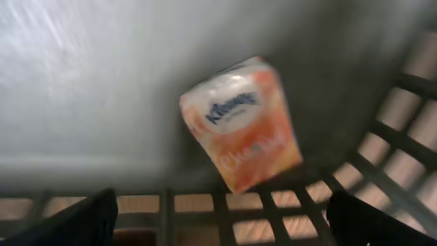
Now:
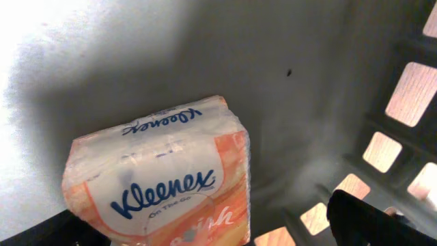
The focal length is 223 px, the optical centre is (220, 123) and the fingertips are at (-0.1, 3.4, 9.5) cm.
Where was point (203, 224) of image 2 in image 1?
[264, 143]
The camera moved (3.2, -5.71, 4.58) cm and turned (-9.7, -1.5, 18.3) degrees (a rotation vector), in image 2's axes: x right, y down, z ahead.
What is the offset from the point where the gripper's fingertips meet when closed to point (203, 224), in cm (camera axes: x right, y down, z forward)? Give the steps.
Match in image 1: (264, 143)
Lens distortion: small
Without the rotation = (264, 143) rotated by (9.7, 1.5, -18.3) degrees = (268, 90)
Parallax in y = 90 − 224 = -134 px
Pixels from centre = 90 − 123 = -33 px
Depth = (focal length × move down − pixels from centre × move ahead) / parallax = (223 × (-5.71) − (-33) × 4.58) / (-134) = (-1273.33 − (-151.14)) / (-134) = -1122.19 / (-134) = 8.4 cm
Right of the camera = (x − centre x) × depth / focal length = (203 − 220) × 8.4 / 223 = -0.6 cm
Down from the camera = (y − centre y) × depth / focal length = (224 − 123) × 8.4 / 223 = 3.8 cm
Offset = (right, down, depth) − fingertips = (-0.6, 3.8, 8.4) − (-0.1, 3.4, 9.5) = (-0.5, 0.4, -1.1) cm
Between the fingers? yes
